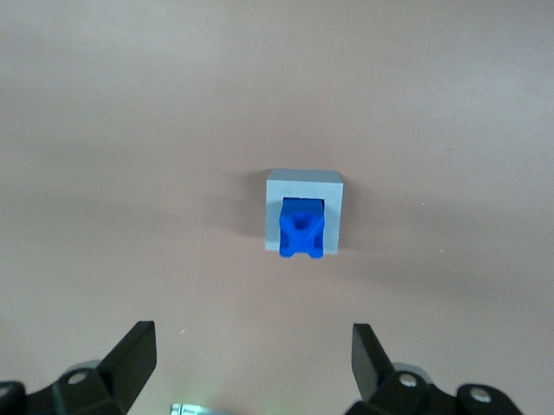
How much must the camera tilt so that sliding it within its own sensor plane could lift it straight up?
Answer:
Roughly 73°.
